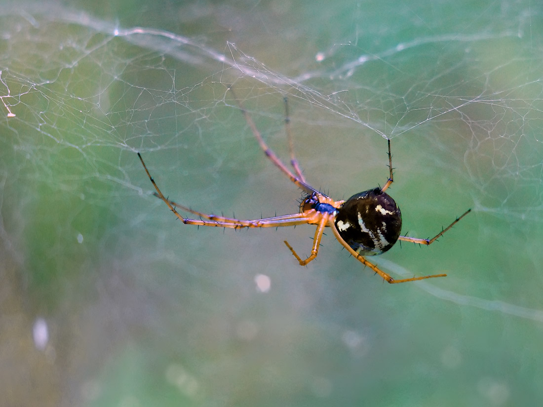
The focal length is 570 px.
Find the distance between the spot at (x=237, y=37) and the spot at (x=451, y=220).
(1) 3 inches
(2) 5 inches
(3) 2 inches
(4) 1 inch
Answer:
4
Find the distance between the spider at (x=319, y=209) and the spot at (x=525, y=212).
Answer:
1 inch
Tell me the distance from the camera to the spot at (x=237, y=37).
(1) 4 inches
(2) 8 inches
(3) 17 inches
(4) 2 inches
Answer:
4
